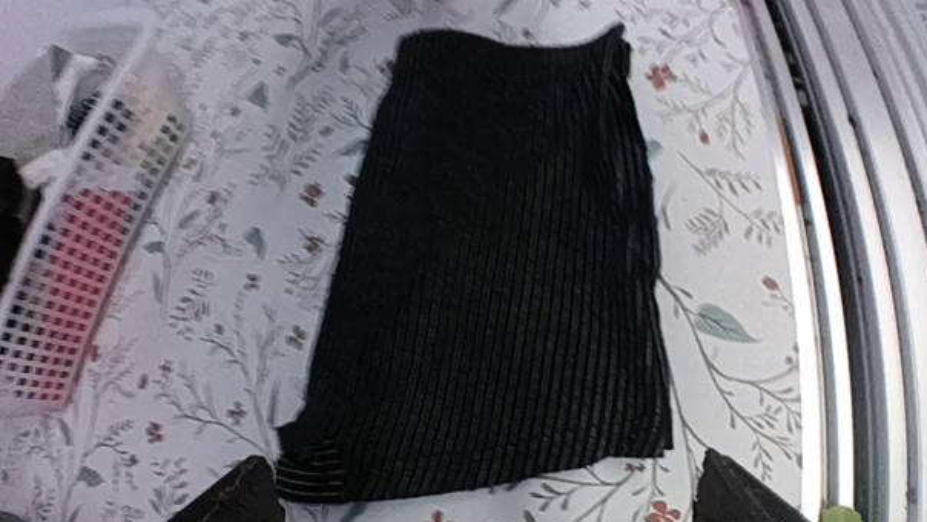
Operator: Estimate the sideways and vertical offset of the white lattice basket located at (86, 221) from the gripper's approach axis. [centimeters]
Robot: 28.2 to the left and 3.6 down
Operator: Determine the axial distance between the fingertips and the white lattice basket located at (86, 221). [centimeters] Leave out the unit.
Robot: 20.3
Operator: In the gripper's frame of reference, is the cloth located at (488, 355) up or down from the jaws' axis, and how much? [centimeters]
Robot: 7.3 down
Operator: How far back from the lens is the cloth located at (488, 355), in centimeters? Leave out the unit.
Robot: 24.4
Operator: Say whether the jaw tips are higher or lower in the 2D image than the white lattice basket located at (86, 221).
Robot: lower
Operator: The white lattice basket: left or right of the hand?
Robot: left
